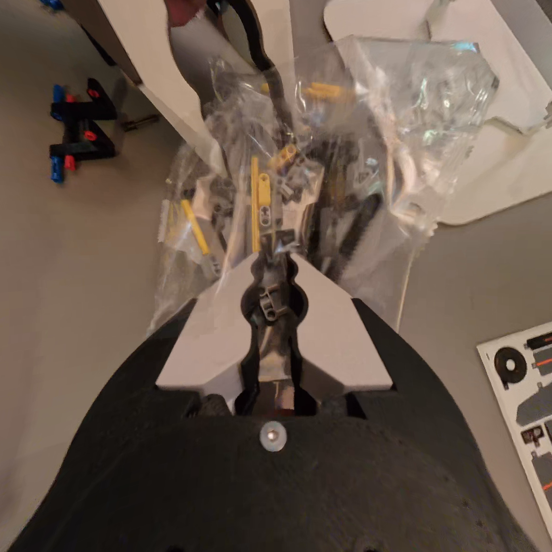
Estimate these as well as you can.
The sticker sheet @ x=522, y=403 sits 15.0 cm from the camera.
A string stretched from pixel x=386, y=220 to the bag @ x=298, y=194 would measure 6.1 cm.
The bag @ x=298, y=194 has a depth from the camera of 15.9 cm.
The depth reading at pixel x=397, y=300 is 15.5 cm.
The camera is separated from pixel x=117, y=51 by 10.1 cm.
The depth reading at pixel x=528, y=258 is 17.2 cm.
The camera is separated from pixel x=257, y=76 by 17.1 cm.
